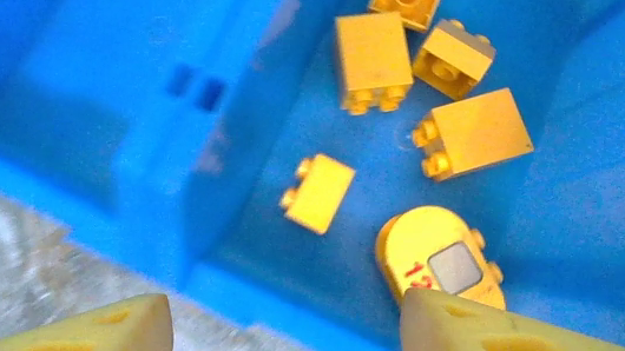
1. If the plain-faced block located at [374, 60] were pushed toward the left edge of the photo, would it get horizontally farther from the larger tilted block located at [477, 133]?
yes
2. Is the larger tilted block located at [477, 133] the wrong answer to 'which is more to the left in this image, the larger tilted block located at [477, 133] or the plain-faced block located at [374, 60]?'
yes
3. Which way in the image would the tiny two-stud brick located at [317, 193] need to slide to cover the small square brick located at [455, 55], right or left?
right
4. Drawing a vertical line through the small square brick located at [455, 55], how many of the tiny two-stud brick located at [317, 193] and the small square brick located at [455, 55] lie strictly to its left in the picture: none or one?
one
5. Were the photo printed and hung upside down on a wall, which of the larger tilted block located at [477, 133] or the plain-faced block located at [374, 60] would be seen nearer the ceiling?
the larger tilted block
